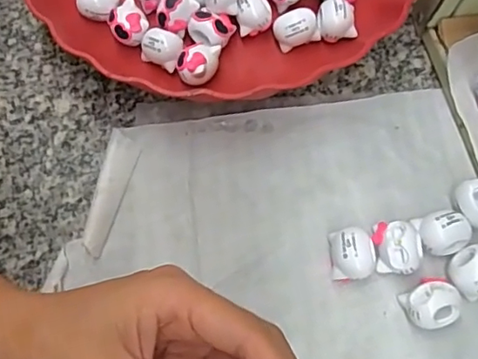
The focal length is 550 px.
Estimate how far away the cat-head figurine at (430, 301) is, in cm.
26.5
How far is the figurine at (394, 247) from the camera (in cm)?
27.7
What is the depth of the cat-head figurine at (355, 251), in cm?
27.6
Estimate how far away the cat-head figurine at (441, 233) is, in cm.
27.9
